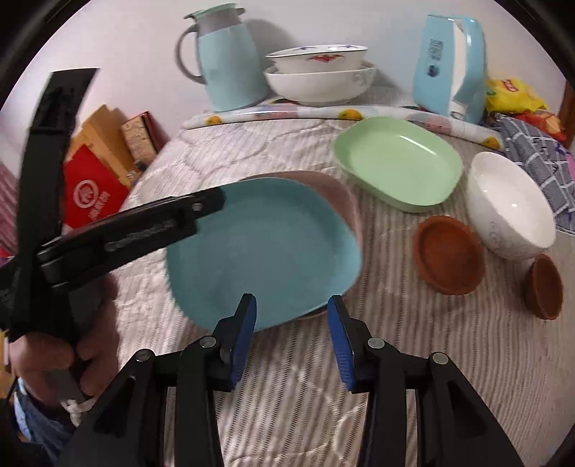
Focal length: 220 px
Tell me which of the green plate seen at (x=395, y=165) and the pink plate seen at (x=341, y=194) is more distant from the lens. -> The green plate.
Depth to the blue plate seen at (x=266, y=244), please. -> About 6.9 inches.
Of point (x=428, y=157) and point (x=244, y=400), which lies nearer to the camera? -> Point (x=244, y=400).
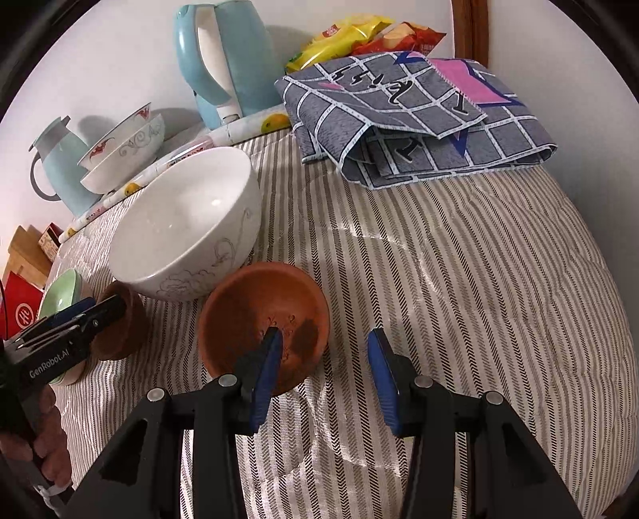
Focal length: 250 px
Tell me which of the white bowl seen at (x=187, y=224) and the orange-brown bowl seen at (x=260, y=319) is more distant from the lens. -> The white bowl.
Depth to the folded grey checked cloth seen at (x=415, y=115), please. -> About 7.1 inches.
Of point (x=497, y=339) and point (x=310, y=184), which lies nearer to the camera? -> Point (x=497, y=339).
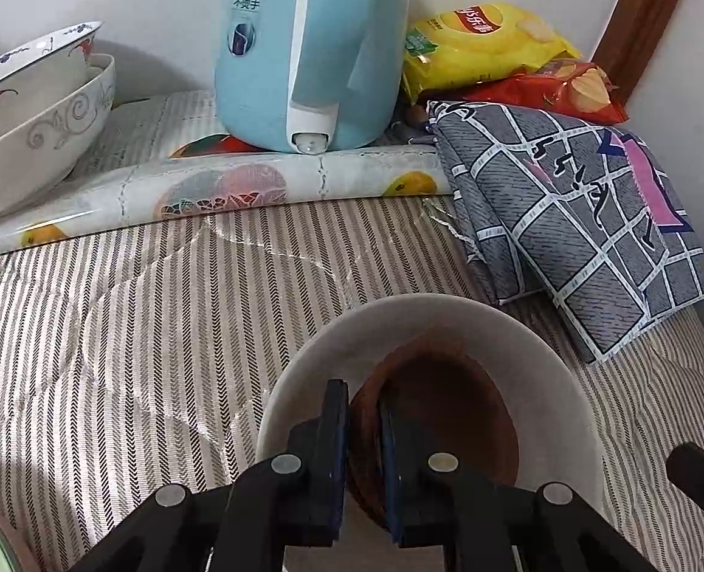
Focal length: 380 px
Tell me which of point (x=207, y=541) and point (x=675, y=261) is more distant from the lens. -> Point (x=675, y=261).
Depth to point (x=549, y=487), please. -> About 2.5 inches.
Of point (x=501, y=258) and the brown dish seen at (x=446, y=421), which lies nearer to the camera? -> The brown dish seen at (x=446, y=421).
